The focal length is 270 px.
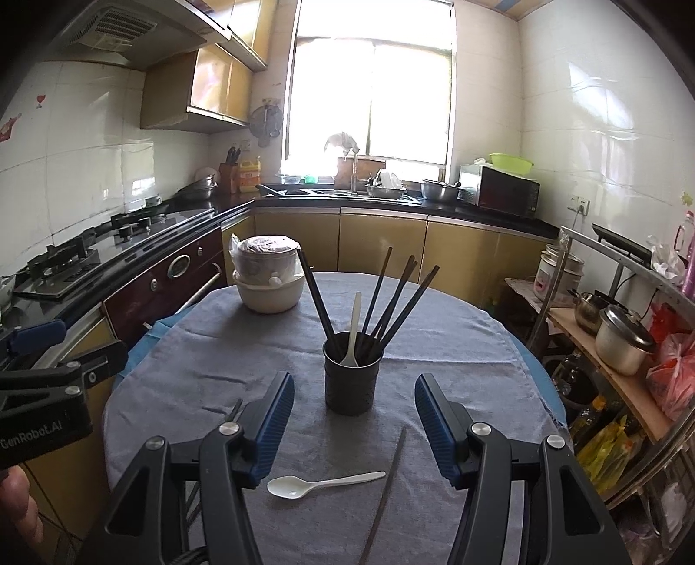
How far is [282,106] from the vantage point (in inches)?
53.77

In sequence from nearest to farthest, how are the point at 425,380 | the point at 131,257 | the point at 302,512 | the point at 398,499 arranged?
the point at 425,380 → the point at 302,512 → the point at 398,499 → the point at 131,257

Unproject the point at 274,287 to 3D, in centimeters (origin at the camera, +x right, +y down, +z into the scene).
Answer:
(-16.3, -4.1, 54.5)

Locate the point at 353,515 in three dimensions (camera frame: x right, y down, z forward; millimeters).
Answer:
(1, 241, 240)

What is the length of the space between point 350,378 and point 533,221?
161.2cm

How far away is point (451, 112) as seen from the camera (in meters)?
1.396

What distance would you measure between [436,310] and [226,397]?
529mm

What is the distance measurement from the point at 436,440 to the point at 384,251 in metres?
1.265

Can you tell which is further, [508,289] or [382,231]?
[508,289]

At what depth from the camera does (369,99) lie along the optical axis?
4.628 ft

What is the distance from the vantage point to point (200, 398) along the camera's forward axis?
36.7 centimetres

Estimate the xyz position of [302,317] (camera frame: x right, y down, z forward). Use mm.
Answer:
(-115, 24, 604)

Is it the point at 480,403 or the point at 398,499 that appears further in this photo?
the point at 480,403

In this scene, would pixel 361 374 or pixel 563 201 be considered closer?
pixel 361 374

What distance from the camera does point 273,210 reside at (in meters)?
1.195

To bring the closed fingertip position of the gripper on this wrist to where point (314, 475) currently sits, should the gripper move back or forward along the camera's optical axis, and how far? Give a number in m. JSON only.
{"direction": "forward", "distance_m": 0.155}

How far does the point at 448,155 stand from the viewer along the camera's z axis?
1562mm

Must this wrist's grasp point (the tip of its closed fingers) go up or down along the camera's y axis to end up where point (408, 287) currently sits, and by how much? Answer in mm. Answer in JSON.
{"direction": "up", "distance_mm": 93}

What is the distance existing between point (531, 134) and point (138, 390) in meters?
2.346

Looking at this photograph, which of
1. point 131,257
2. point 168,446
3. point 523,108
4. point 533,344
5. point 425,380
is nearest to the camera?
point 168,446

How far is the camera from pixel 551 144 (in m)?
1.106

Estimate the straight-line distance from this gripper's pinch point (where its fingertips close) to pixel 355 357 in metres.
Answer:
0.252

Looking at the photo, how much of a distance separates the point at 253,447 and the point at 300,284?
553 mm

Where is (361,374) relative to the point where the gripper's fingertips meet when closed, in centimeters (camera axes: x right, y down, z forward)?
(1.1, 4.9, 20.2)

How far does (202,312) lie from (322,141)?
1515 mm

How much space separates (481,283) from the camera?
4.512 feet

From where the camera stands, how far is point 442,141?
1545 mm
